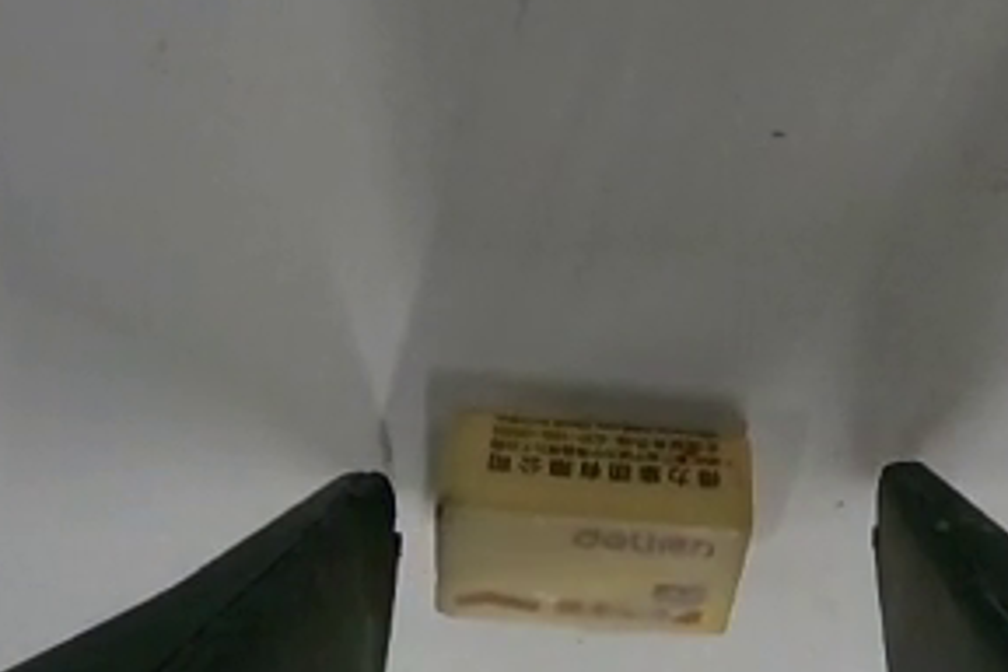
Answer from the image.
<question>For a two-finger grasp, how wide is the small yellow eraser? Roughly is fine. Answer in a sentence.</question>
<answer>That'd be about 3 cm.</answer>
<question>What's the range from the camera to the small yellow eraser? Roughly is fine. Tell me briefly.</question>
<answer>14 cm, roughly.</answer>
